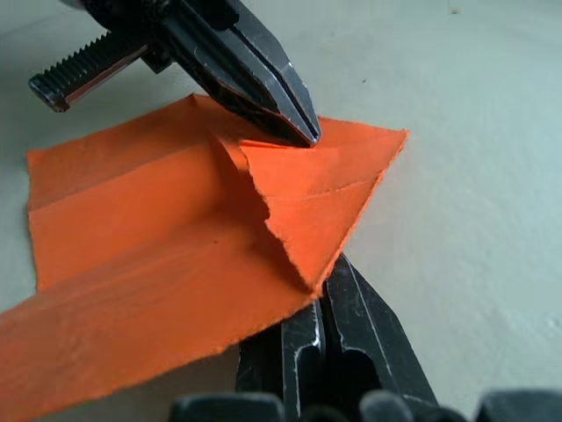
Input: Checking: how far is the surface at (177, 90) from the paper near (157, 229) (centimetres)? Tell me briefly.
Output: Roughly 9.0 cm in a straight line.
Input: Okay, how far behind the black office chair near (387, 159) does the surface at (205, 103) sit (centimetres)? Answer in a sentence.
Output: I don't see the black office chair anywhere in the frame.
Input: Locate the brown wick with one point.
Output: I don't see any brown wick in this image.
Input: Please compute the straight-line distance between the surface at (187, 21) and the surface at (527, 280). Answer in centimetres. Tell me briefly.
Output: About 14.4 cm, straight-line.
